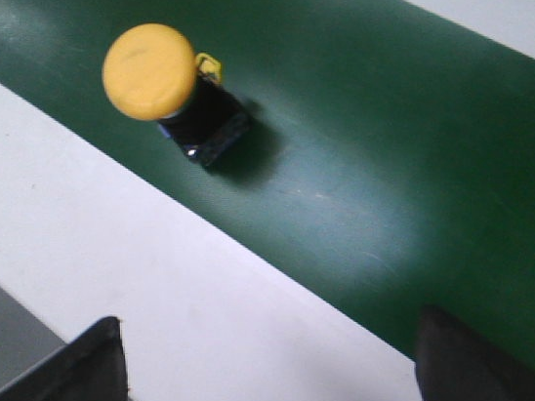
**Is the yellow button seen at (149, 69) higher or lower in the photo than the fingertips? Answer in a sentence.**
In the photo, the yellow button seen at (149, 69) appears higher than the fingertips.

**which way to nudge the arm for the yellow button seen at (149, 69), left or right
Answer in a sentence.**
With the gripper as reference, the yellow button seen at (149, 69) sits to the left.

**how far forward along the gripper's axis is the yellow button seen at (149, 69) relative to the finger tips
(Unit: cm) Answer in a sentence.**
The along-axis distance from the fingertips to the yellow button seen at (149, 69) works out to 9.7 cm.

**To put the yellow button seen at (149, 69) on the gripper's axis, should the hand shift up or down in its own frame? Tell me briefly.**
It's up.

